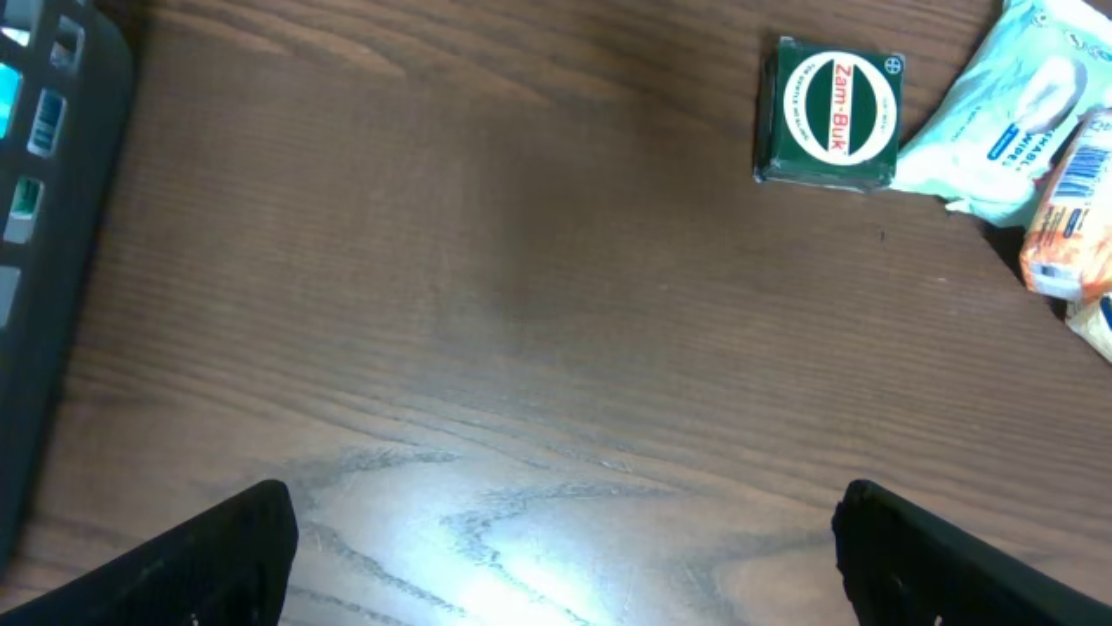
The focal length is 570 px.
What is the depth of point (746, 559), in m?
0.277
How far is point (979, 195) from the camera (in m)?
0.270
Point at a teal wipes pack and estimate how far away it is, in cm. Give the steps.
Position in the image: (1032, 84)
Edges: (962, 76), (1060, 144)
Size in pixels = √((1060 − 962)² + (144 − 76)²) = 119 px
True size ≈ 5.6 cm
Distance = focal length × true size ÷ size in pixels = 570 × 5.6 ÷ 119 = 26.8 cm
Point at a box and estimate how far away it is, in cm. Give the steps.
Position in the image: (831, 87)
Edges: (761, 107), (897, 121)
Size in pixels = √((897 − 761)² + (121 − 107)²) = 137 px
True size ≈ 6.2 cm
Distance = focal length × true size ÷ size in pixels = 570 × 6.2 ÷ 137 = 25.8 cm
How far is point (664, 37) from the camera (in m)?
0.292
